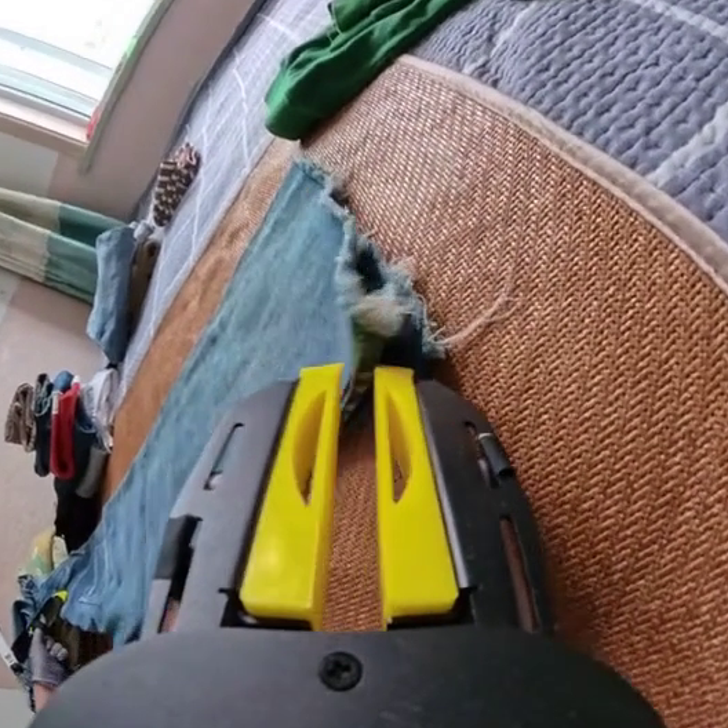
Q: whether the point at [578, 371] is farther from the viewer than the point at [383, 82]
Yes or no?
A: no
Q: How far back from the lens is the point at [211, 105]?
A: 131.2 cm
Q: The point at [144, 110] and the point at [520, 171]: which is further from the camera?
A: the point at [144, 110]
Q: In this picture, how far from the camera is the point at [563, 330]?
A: 17.0 cm
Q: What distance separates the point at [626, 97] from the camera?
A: 16.0 cm
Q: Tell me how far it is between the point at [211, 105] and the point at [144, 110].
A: 87.2 cm
